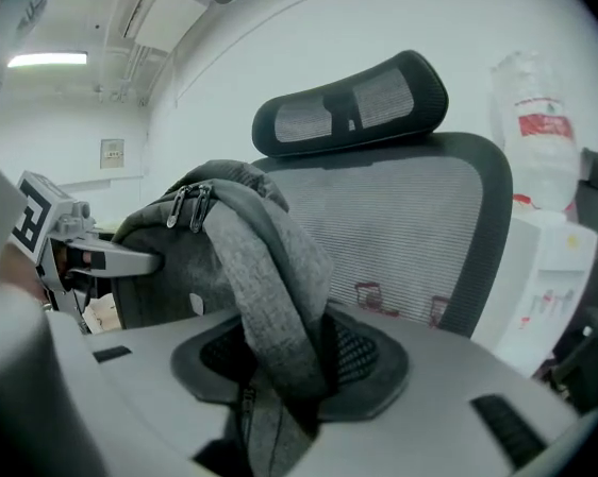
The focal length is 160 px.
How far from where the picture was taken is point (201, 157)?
1.042 m

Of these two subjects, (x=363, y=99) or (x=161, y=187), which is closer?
(x=363, y=99)

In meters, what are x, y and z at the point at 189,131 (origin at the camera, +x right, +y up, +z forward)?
(-0.951, 0.931, 1.064)

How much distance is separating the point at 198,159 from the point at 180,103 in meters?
0.834

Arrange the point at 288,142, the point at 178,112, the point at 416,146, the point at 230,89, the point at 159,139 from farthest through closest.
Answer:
the point at 159,139 → the point at 178,112 → the point at 230,89 → the point at 288,142 → the point at 416,146

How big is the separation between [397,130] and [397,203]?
0.110m

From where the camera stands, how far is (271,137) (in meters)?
0.307

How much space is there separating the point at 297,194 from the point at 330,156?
0.308ft

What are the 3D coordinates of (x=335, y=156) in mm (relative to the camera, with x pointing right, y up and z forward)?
(67, 145, 264)

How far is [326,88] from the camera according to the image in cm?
24.8

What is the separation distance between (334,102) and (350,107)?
0.039 meters

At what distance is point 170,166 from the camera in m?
1.403

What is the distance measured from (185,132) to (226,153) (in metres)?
0.746

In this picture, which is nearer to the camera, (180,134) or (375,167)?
(375,167)

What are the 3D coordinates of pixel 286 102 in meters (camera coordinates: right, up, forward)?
(-0.024, 0.295, 0.282)

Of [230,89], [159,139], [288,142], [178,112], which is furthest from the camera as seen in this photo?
[159,139]

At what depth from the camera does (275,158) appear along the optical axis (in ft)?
1.100

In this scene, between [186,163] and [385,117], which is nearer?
[385,117]

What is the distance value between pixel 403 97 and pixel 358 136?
3.66 inches

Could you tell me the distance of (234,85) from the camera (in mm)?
717

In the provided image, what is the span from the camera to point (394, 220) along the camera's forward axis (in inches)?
8.07

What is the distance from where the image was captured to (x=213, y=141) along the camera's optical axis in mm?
928

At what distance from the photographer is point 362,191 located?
0.234 m
